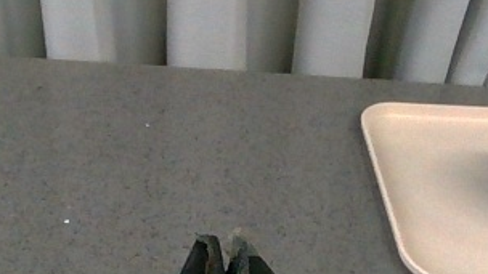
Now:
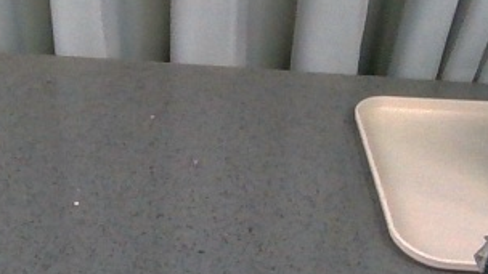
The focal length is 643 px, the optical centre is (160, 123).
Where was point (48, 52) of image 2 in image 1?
[40, 54]
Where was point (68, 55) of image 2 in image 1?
[60, 58]
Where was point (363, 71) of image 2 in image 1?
[368, 74]
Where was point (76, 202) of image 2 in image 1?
[66, 220]
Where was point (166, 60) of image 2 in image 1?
[162, 62]
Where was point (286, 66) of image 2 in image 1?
[288, 68]
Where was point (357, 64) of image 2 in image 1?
[362, 67]
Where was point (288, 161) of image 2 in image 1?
[290, 173]
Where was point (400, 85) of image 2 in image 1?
[407, 89]
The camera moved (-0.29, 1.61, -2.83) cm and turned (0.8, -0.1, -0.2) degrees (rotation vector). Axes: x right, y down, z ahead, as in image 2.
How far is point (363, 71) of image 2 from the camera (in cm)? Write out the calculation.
Same point in image 1: (368, 74)
Lens distortion: small
Without the rotation = (368, 74) rotated by (-0.8, 0.1, 0.2) degrees = (369, 84)
Disparity in y = 84 - 71 = 13 px
Pixels from centre = 84 - 123 = -39 px
Depth = (focal length × move down - pixels from centre × move ahead) / disparity = (643 × 1.61 - (-39) × (-2.83)) / 13 = (1035.23 - 110.37) / 13 = 924.86 / 13 = 71.1 cm
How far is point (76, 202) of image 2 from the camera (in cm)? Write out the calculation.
Same point in image 1: (66, 220)
Lens distortion: small
Without the rotation = (66, 220) rotated by (-0.8, 0.1, 0.2) degrees = (67, 229)
Disparity in y = 229 - 202 = 27 px
Pixels from centre = 229 - 123 = 106 px
Depth = (focal length × move down - pixels from centre × move ahead) / disparity = (643 × 1.61 - 106 × (-2.83)) / 27 = (1035.23 - (-299.98)) / 27 = 1335.21 / 27 = 49.5 cm
